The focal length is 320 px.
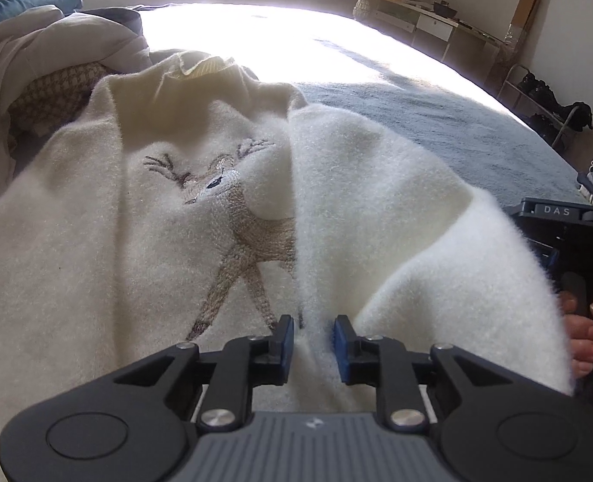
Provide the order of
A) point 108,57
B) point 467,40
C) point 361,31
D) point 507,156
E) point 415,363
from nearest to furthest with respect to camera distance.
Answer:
1. point 415,363
2. point 108,57
3. point 507,156
4. point 361,31
5. point 467,40

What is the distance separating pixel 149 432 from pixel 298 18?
116.3 cm

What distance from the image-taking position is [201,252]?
172mm

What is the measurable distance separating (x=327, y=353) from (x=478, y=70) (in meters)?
2.007

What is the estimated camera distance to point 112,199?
17.8 cm

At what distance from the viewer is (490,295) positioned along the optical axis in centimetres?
14.0

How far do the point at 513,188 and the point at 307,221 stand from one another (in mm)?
302

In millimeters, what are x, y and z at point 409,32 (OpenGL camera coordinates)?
(657, 1255, -1535)

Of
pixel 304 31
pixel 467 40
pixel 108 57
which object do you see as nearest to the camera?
pixel 108 57

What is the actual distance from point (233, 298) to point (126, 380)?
3.61 inches

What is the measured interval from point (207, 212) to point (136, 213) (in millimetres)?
51

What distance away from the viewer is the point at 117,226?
17.7cm

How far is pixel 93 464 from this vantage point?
0.039m

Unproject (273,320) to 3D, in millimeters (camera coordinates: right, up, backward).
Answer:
(-11, -39, -156)

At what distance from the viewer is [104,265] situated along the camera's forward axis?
149 millimetres

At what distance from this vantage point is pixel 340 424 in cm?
5.6

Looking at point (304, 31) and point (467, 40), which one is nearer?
point (304, 31)

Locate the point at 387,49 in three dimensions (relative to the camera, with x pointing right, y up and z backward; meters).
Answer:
(0.248, 0.544, -0.766)

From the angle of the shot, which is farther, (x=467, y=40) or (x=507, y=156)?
(x=467, y=40)

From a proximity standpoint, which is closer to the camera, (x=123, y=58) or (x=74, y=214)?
(x=74, y=214)

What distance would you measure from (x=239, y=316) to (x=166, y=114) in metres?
0.207

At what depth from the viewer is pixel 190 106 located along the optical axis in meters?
0.270

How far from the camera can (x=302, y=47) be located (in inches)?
23.08
